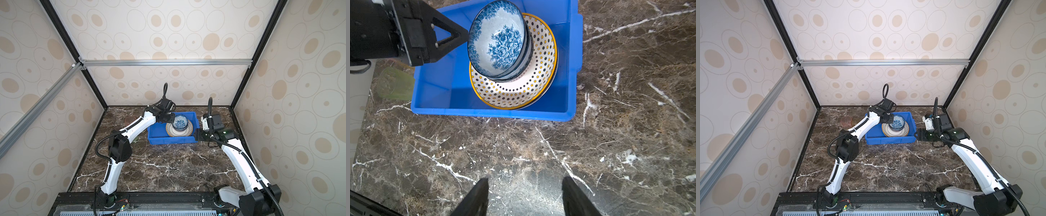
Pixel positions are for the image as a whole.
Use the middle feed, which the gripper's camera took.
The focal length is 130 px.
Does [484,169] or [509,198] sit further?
[484,169]

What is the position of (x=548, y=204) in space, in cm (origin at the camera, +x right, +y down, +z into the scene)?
(5.7, 19.4, 27.7)

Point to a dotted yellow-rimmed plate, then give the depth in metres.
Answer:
(520, 91), 0.295 metres

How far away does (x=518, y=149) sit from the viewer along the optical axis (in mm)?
315

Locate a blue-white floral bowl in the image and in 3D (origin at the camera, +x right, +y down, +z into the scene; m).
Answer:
(498, 41), at (-0.050, -0.127, 0.269)

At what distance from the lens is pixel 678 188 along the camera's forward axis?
0.215 metres

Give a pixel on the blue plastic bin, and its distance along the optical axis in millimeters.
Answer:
[435,89], 354 millimeters

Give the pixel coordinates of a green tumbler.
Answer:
(394, 83)

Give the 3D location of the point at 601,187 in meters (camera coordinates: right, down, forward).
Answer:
(0.155, 0.147, 0.251)

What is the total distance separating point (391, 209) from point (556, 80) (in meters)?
0.628

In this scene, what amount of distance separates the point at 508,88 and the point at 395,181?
0.483 meters

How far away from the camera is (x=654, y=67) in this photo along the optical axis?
251 mm

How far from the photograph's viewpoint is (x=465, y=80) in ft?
1.284

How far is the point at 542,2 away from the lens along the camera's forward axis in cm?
27.3

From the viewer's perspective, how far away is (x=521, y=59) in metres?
0.216

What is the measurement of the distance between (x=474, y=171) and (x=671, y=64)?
482 mm

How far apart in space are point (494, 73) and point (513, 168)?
0.209 meters

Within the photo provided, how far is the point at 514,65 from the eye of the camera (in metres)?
0.215

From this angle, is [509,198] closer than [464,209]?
No

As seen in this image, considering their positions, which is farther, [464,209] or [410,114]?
[410,114]

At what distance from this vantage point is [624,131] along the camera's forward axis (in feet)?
0.828
